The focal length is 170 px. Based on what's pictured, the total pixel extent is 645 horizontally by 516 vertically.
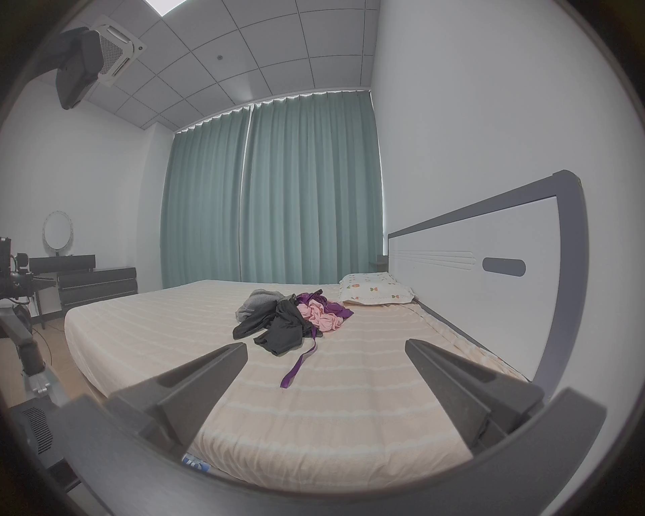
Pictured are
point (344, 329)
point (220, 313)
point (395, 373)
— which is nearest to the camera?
point (395, 373)

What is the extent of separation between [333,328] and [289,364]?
255 millimetres

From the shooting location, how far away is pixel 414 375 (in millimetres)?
352

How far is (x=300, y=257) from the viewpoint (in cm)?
196.5

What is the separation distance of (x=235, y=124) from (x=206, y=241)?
5.734ft

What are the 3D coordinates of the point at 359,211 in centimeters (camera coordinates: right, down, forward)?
(42.2, -52.2, 187.3)

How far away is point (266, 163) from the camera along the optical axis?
1.95m

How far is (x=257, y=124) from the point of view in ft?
6.35

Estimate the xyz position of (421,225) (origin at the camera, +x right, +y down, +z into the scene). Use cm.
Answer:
(53.5, -17.6, 85.4)

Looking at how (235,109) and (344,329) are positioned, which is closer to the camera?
(344,329)

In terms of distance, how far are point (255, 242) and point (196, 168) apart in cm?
159.5

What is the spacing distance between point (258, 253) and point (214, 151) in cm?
170.8

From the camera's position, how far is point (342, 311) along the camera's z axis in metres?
0.75

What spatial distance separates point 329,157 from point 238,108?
173.3cm

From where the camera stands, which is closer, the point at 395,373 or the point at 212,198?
the point at 395,373

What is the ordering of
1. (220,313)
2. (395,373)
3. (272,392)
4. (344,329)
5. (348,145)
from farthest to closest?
(348,145) > (220,313) > (344,329) > (395,373) > (272,392)

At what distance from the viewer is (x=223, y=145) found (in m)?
2.01

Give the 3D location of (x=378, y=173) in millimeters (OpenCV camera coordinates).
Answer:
(649, -974, 1814)

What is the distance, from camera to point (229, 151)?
200.1 centimetres

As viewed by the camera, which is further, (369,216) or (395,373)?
(369,216)

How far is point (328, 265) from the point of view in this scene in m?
1.94

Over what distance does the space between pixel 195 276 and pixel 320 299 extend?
90.31 inches

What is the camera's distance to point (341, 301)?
3.053 ft
